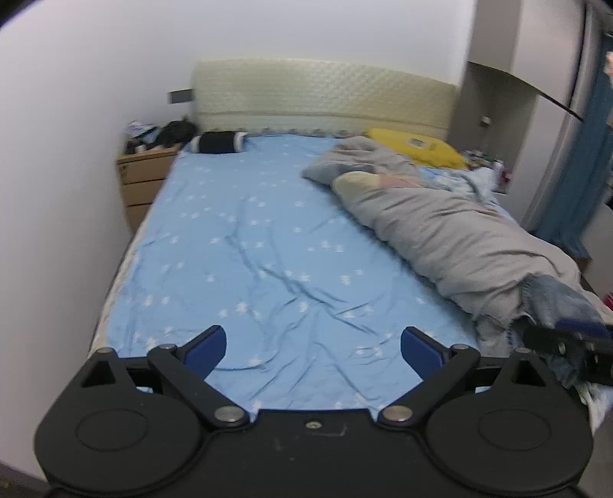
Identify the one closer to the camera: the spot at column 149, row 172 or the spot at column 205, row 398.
spot at column 205, row 398
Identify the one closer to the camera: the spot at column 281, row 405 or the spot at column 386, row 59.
spot at column 281, row 405
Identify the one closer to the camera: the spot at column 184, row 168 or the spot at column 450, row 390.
spot at column 450, row 390
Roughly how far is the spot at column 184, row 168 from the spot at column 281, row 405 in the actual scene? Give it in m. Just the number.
1.19
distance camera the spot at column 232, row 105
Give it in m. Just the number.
1.48
